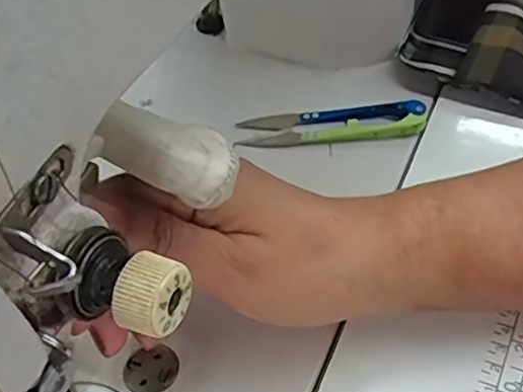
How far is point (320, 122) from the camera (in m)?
0.333
